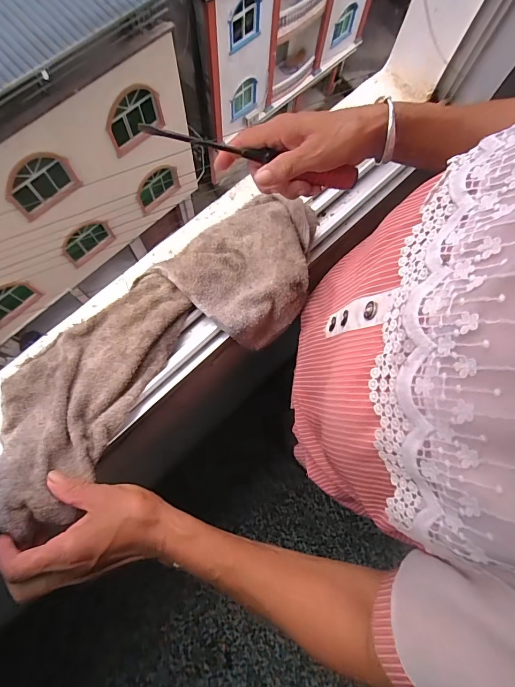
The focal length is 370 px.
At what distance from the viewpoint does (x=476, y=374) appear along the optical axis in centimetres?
19.2

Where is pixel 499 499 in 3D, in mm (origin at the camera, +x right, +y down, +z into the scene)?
(113, 73, 176)

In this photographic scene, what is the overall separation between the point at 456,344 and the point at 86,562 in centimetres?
32.8

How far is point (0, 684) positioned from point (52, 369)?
43.69 inches

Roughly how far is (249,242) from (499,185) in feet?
0.939

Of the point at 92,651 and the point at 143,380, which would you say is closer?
the point at 143,380

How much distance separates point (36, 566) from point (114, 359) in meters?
0.198

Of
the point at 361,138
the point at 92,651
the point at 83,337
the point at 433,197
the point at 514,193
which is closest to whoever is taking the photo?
the point at 514,193

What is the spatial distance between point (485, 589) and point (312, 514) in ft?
3.606

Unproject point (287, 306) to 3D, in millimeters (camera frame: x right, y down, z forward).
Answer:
(34, -44, 434)

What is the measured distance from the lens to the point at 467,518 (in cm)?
19.1

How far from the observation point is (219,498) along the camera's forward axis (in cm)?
118.0

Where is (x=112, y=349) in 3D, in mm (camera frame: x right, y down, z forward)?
(-167, 6, 425)

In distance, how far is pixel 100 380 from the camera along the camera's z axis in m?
0.408

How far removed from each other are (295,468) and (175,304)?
96.9 centimetres

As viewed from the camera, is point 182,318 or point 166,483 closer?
point 182,318

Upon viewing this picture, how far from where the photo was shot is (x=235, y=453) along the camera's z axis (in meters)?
1.227

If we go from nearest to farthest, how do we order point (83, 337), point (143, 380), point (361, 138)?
point (361, 138) → point (143, 380) → point (83, 337)

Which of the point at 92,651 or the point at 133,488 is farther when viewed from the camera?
the point at 92,651

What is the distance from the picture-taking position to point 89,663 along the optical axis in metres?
1.065

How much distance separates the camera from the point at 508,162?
0.712ft

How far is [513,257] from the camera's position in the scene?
0.193m

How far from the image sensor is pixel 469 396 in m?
0.192
